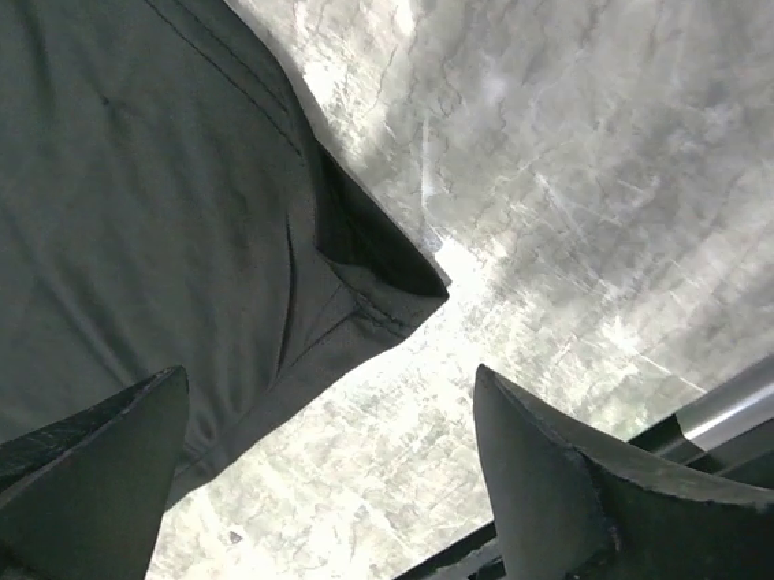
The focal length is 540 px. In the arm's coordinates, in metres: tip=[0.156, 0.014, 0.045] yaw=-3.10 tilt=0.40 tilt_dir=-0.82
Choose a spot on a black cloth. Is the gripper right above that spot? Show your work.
Black cloth: at (125, 204)
Going straight down, the gripper lands at: (364, 306)
Error right in the picture ≈ -0.085 m
Error up in the picture ≈ 0.028 m
Picture right, in the arm's axes = (cos(yaw), sin(yaw)) = (cos(-3.10), sin(-3.10)) = (-0.999, -0.042)
Picture up, in the arm's axes = (-sin(yaw), cos(yaw)) = (0.042, -0.999)
Move = error right · picture right + error up · picture up = -0.085 · (-0.999, -0.042) + 0.028 · (0.042, -0.999) = (0.086, -0.024) m
Goal = tip + move = (0.156, 0.014) + (0.086, -0.024) = (0.242, -0.010) m
Length of the move = √(0.086² + (-0.024)²) = 0.089 m
Lined up (within 0.02 m)? 0.089 ≥ 0.02, so no
